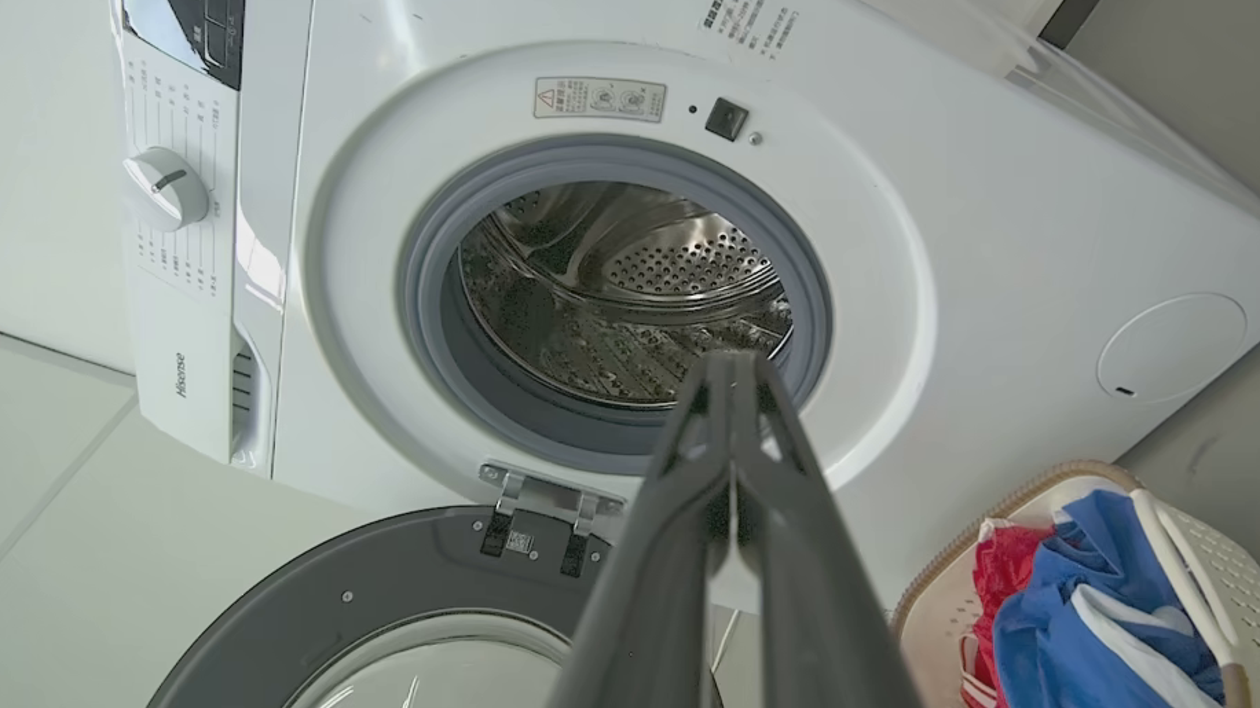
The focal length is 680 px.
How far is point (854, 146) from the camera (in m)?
0.425
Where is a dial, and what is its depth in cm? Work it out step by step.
Location: (161, 186)
Edge pixels: (145, 152), (179, 228)
Size in pixels = √((179 - 145)² + (228 - 152)²) = 83 px
True size ≈ 5.3 cm
Distance = focal length · true size / size in pixels = 680 · 5.3 / 83 = 43.4 cm
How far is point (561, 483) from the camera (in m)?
0.669
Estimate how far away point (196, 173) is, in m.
0.458
